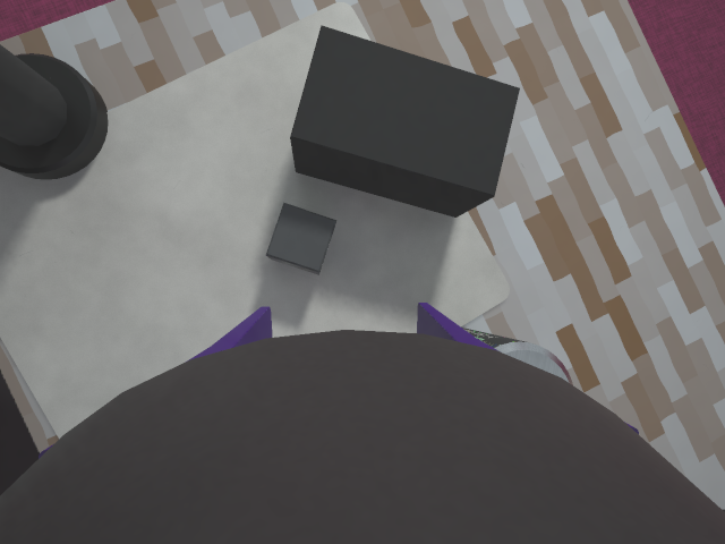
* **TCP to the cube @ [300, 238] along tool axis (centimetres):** 17
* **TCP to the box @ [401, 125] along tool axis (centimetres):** 15
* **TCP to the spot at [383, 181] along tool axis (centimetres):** 18
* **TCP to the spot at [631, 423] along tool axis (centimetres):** 18
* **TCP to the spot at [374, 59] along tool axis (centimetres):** 16
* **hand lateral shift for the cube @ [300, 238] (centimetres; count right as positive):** -3
